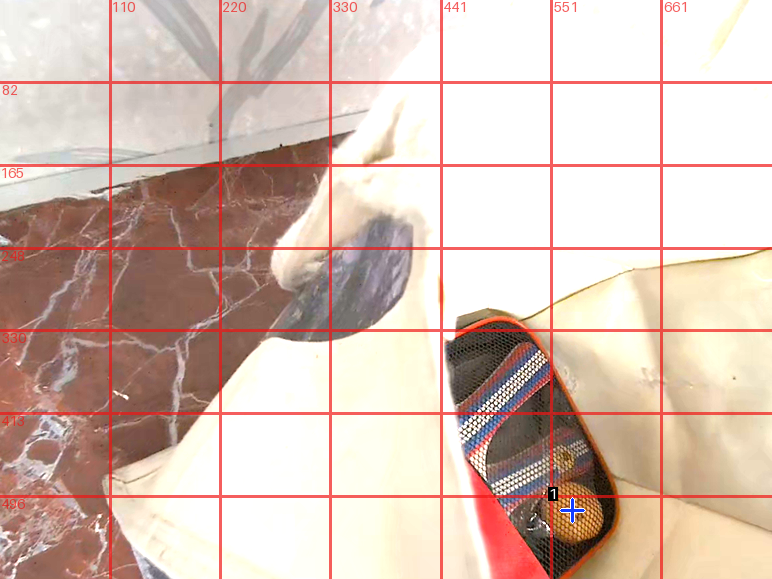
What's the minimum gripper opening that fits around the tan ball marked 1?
39 millimeters
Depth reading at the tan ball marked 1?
314 millimeters
